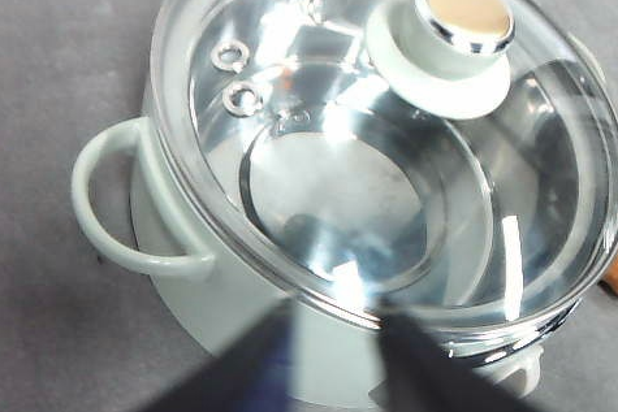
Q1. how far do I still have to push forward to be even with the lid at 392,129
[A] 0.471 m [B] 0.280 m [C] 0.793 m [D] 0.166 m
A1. B

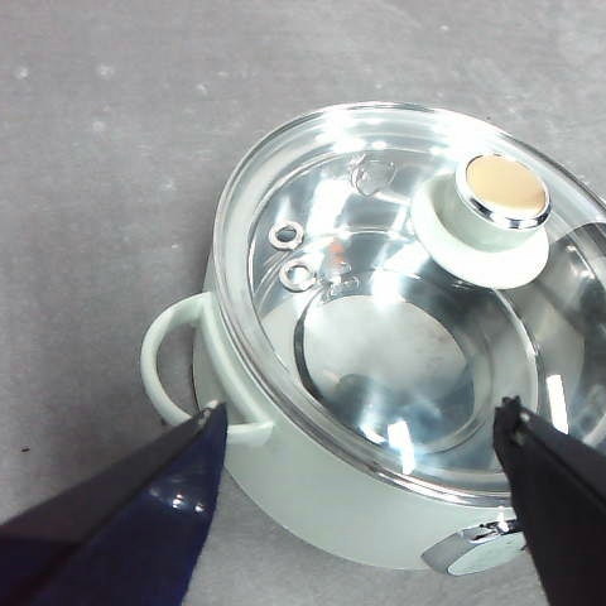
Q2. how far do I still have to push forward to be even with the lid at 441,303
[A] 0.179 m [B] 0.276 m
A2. B

